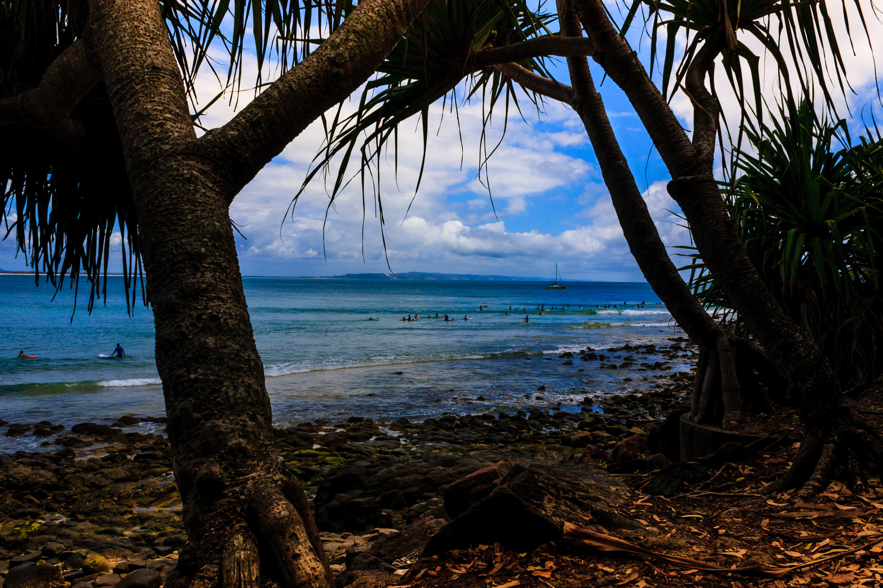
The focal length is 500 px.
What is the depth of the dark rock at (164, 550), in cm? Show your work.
Edge pixels: (153, 549), (172, 549)
Real size ≈ 16.1 cm
Apparent size = 172 − 153 = 19 px
Depth = focal length × real size / apparent size = 500 × 16.1 / 19 = 423.7 cm
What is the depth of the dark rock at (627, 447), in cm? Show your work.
Edge pixels: (612, 452), (647, 444)
Real size ≈ 36.2 cm
Apparent size = √((647 − 612)² + (452 − 444)²) = 36 px
Depth = focal length × real size / apparent size = 500 × 36.2 / 36 = 502.8 cm
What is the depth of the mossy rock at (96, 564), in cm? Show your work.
Edge pixels: (82, 564), (110, 564)
Real size ≈ 20.3 cm
Apparent size = 110 − 82 = 28 px
Depth = focal length × real size / apparent size = 500 × 20.3 / 28 = 362.5 cm
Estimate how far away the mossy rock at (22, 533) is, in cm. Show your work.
Edge pixels: (32, 522), (9, 549)
Real size ≈ 31.6 cm
Apparent size = √((32 − 9)² + (549 − 522)²) = 35 px
Depth = focal length × real size / apparent size = 500 × 31.6 / 35 = 451.4 cm
